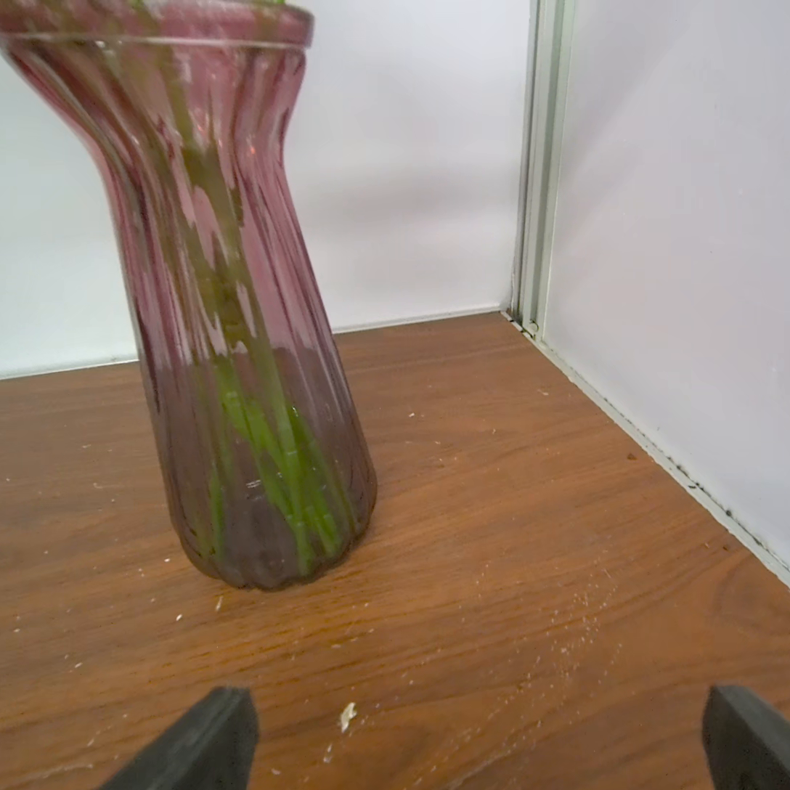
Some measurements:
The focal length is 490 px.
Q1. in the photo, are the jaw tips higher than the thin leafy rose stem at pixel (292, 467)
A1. No

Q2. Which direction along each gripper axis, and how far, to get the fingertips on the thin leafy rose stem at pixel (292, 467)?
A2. 7.4 centimetres left, then 2.4 centimetres down, then 13.1 centimetres forward

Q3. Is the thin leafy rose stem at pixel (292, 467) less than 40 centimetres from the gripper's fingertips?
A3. Yes

